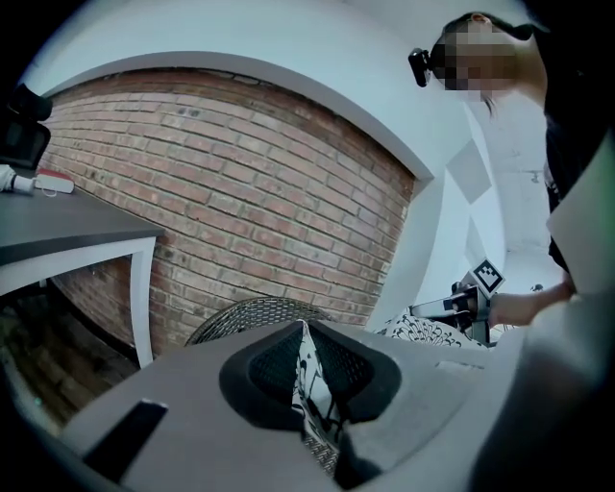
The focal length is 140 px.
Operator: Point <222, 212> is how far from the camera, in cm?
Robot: 44.9 cm
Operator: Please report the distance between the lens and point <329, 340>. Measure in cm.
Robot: 8.3 cm
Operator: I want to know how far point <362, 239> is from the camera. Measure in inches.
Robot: 24.4 in
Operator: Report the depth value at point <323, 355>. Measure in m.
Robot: 0.089 m
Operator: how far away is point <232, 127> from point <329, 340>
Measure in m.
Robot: 0.666 m
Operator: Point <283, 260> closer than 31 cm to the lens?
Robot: no
